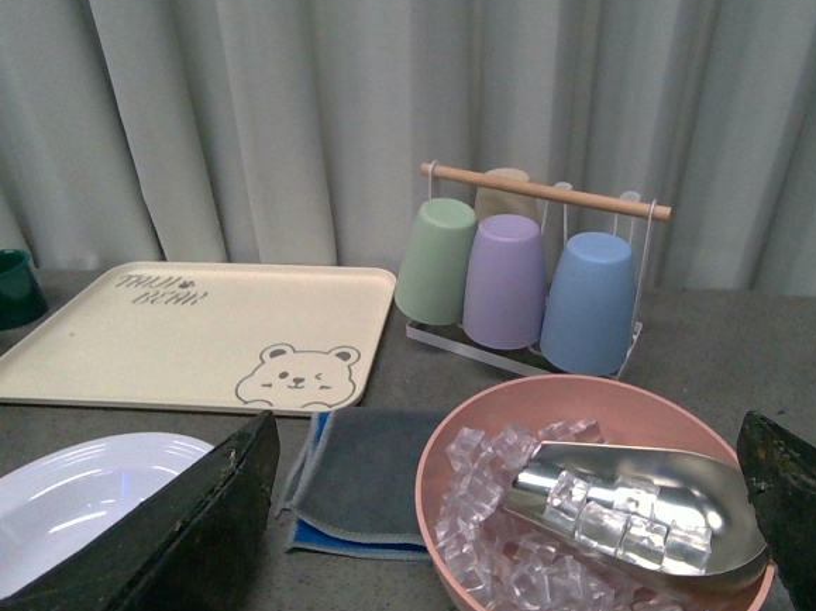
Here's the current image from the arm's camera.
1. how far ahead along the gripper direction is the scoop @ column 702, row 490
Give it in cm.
Approx. 14.5 centimetres.
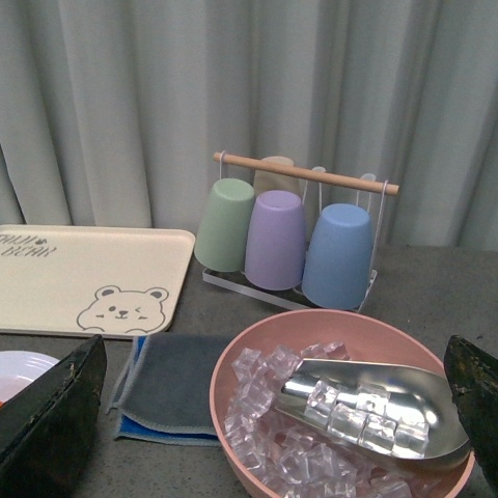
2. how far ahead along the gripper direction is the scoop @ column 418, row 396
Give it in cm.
Approx. 14.2 centimetres.
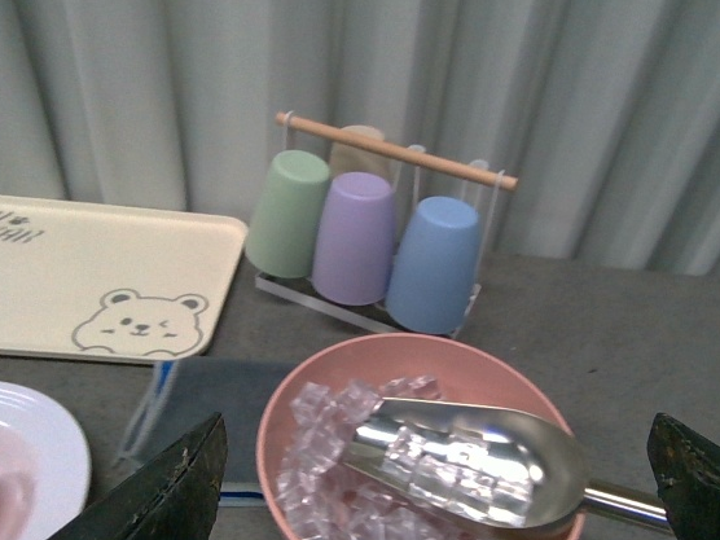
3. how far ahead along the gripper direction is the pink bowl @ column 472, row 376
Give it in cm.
Approx. 23.9 centimetres.
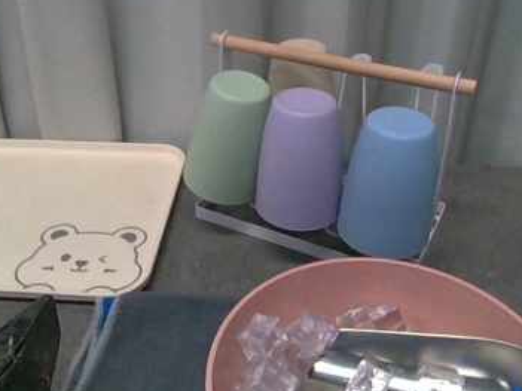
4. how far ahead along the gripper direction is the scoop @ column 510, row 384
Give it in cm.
Approx. 14.2 centimetres.
